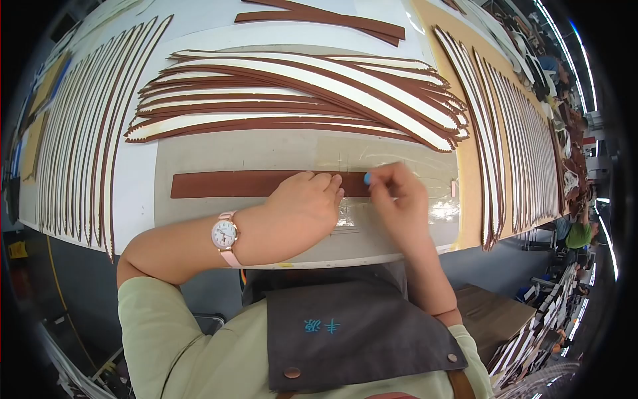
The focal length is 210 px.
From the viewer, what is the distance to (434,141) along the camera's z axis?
12.05 inches

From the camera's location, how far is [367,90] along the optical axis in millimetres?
259

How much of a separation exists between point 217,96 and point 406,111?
0.930 feet

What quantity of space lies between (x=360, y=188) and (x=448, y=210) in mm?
188

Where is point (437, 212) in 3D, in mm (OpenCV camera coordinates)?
(224, 14, 323)

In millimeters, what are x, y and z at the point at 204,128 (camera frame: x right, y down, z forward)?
(-162, -113, 259)

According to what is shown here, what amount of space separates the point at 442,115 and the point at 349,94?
6.86 inches

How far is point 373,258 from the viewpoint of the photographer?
30.0cm

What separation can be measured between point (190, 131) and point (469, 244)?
558 mm

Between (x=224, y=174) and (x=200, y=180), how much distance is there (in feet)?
0.126

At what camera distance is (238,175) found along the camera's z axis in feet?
0.887

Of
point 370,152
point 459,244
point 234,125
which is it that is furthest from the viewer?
point 459,244

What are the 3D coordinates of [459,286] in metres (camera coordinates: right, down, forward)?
(1.178, 0.661, 1.242)

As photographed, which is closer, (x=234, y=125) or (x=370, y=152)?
(x=234, y=125)

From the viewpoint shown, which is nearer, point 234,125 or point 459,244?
point 234,125

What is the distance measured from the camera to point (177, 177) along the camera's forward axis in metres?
0.253

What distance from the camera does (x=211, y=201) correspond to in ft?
0.865

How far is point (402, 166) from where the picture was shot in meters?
0.214

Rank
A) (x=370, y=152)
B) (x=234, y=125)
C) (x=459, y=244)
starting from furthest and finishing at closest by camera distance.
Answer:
(x=459, y=244) > (x=370, y=152) > (x=234, y=125)

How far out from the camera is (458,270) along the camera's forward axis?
1187mm

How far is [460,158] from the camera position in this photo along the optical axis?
0.331 meters

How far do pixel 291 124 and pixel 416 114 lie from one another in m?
0.199
